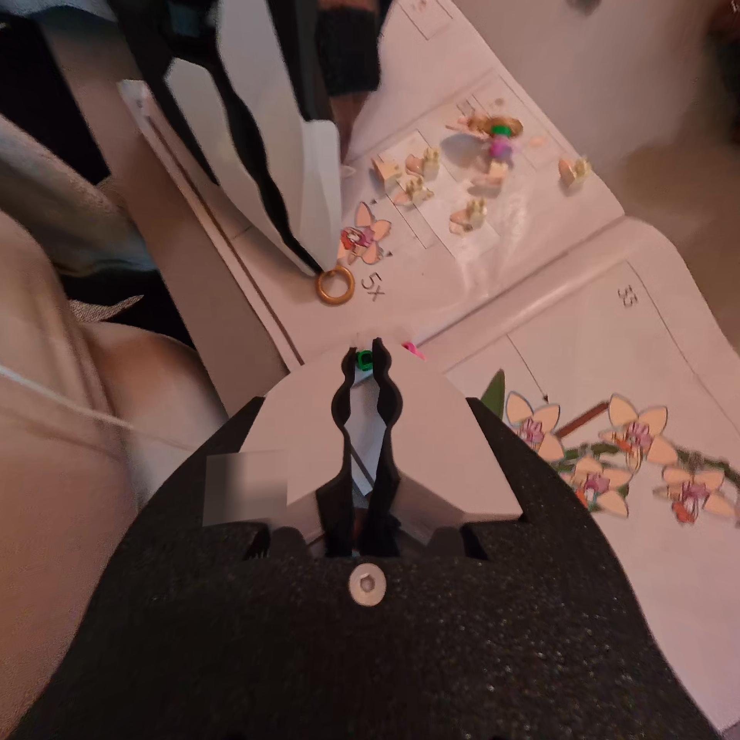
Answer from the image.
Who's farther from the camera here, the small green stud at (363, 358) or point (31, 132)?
point (31, 132)
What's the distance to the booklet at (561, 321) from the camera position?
5.8in
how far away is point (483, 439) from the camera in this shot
3.2in
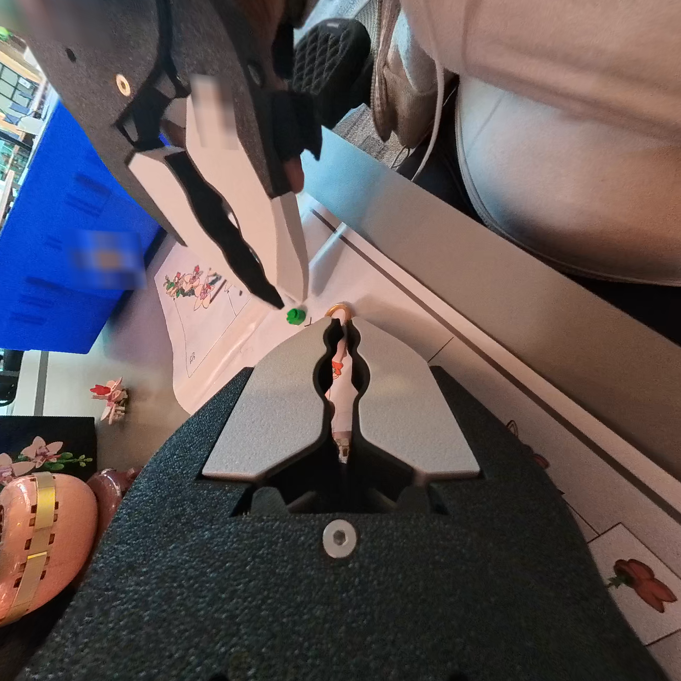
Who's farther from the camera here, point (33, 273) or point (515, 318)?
point (33, 273)
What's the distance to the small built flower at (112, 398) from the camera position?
10.8in
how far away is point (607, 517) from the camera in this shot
3.2in
